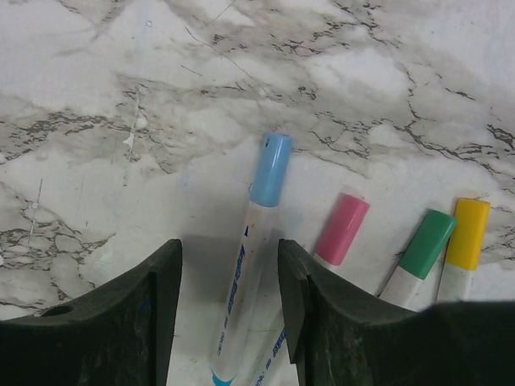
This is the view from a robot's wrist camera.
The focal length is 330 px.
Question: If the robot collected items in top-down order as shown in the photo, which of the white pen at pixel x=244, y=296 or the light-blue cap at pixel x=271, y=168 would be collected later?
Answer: the white pen

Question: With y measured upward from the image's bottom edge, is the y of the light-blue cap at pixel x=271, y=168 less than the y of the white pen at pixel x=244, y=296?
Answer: no

